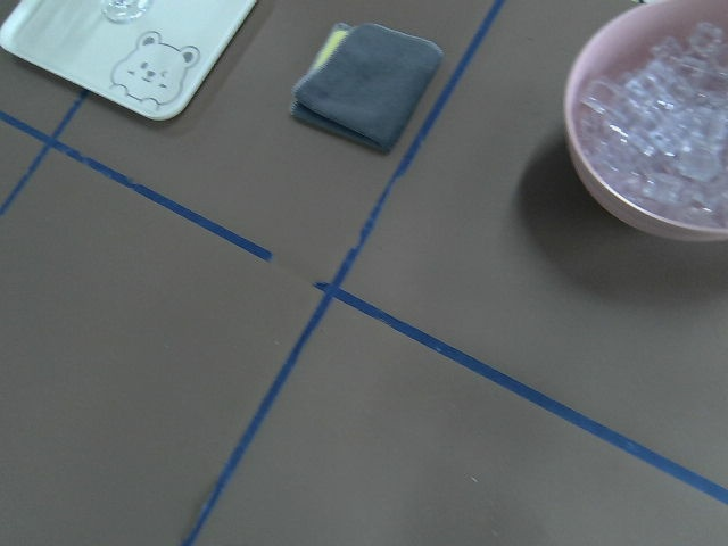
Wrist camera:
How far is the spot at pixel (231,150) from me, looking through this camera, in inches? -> 22.4 inches
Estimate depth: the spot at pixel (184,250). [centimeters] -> 54.0 centimeters
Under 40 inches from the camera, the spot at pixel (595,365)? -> yes
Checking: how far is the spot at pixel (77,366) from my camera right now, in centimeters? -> 52.2 centimeters
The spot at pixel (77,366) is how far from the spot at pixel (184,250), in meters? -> 0.154 meters
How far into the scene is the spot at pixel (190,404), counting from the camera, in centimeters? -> 48.9 centimeters
